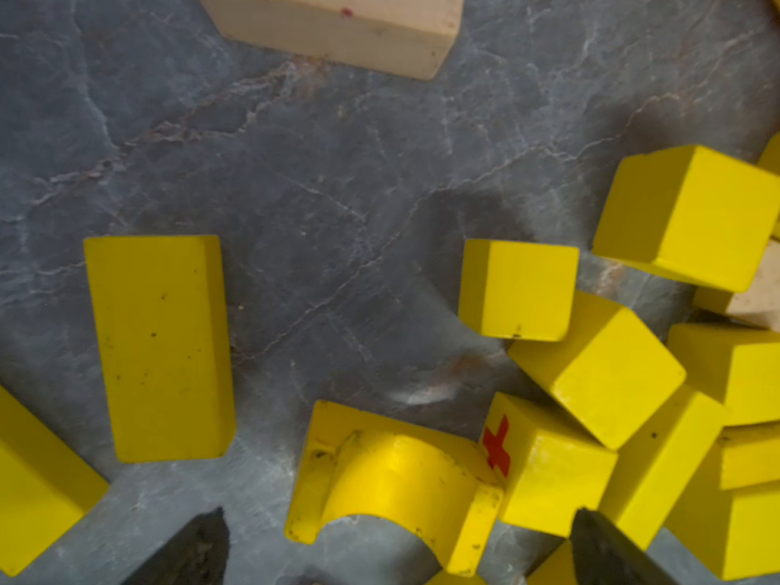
Do your fingertips sit right of the red-cross yellow block at <551, 466>? Write 1 for yes and 0 for no.
Answer:
0
If the robot picked up the red-cross yellow block at <551, 466>, which horizontal direction would it need to carry it to reach the plain tan block at <370, 16>?
Answer:
left
Say the robot moves its gripper 10 cm forward in the direction it's pointing. Would the fingertips end up past where they'd be level with the plain tan block at <370, 16>? Write 1 for yes and 0 for no.
Answer:
1
in the photo, does the red-cross yellow block at <551, 466> have to go down or up to get to the plain tan block at <370, 16>?
Answer:
up
